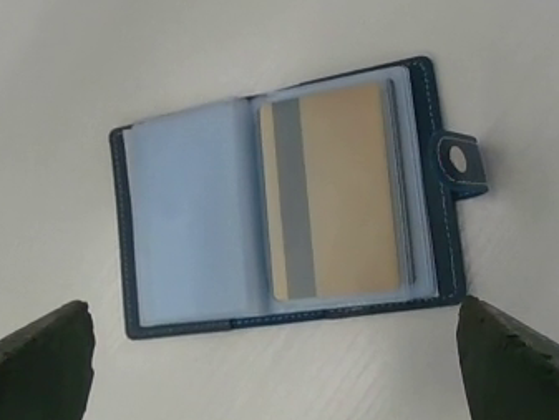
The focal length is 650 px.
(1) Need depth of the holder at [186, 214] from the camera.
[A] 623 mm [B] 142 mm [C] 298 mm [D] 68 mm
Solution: C
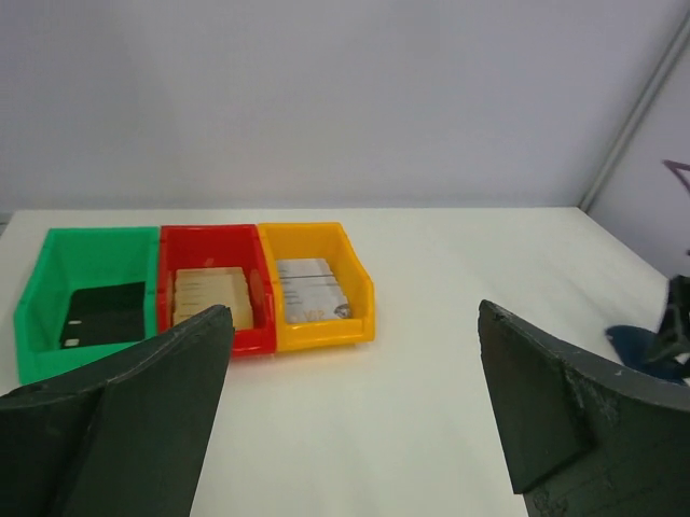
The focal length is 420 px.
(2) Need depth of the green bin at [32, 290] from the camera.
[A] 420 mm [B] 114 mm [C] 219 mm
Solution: A
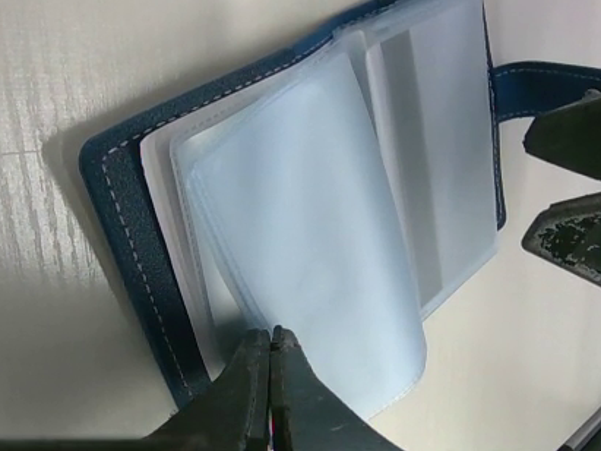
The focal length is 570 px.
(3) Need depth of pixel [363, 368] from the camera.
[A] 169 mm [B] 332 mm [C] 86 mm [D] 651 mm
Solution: A
